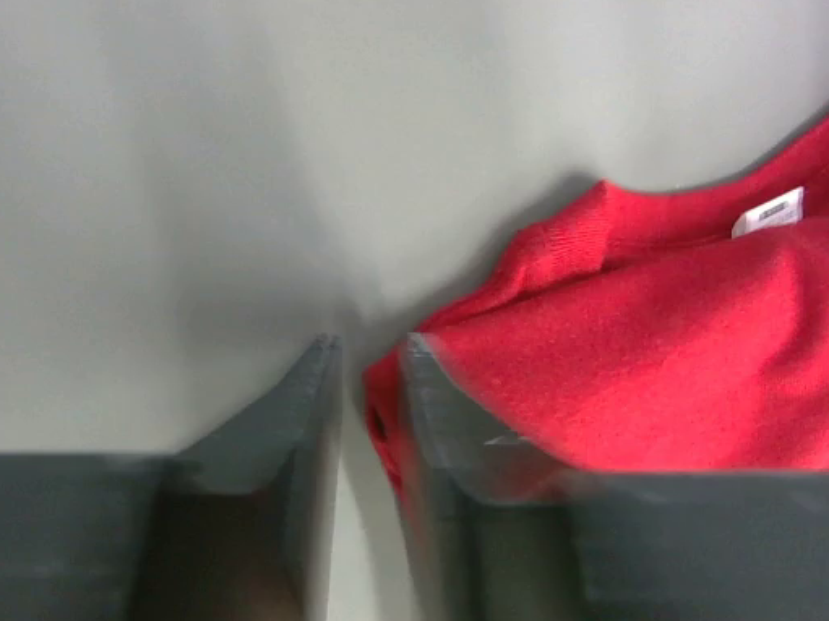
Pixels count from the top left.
<question>If the hand sits mid-frame, which side of it, left or right, has more room to spare because of the red cloth at <635, 339>?</question>
<answer>left</answer>
<question>Turned upside down by a half turn, would the image show the red cloth at <635, 339> in its right half?</question>
<answer>no</answer>
